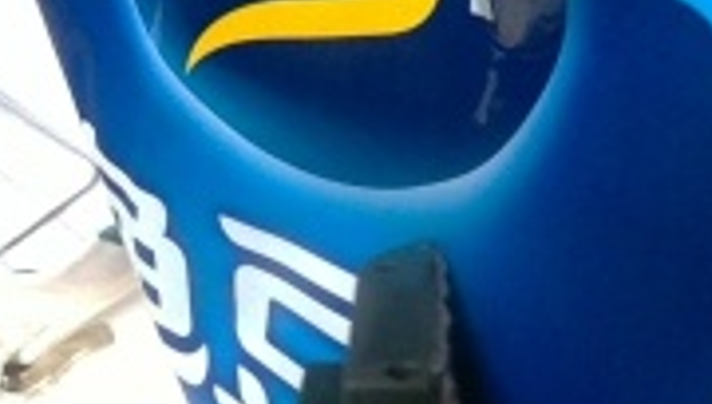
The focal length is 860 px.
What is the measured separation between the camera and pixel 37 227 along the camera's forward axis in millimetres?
259

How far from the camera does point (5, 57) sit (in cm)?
48.4

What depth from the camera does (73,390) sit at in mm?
235

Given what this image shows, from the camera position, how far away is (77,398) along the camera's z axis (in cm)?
23.3

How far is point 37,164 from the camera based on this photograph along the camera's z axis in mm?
410

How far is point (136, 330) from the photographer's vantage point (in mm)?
242
